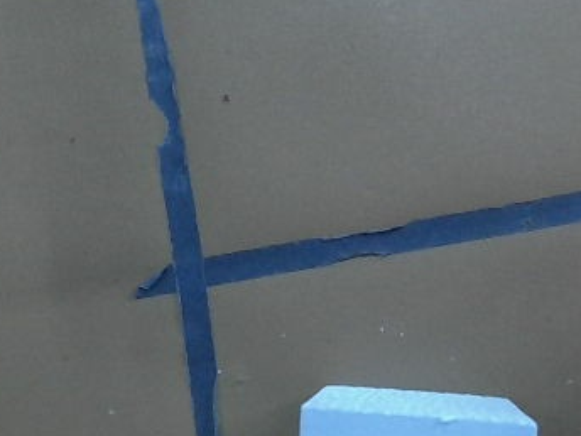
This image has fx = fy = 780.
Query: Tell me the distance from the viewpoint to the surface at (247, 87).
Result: about 27cm
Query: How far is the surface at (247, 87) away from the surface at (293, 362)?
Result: about 9cm
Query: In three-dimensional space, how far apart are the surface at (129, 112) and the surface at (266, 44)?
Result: about 5cm
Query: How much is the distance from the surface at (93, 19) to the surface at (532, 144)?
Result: about 16cm
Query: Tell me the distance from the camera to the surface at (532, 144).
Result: about 25cm
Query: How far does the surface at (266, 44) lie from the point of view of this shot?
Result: about 27cm
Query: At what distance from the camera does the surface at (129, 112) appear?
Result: about 27cm
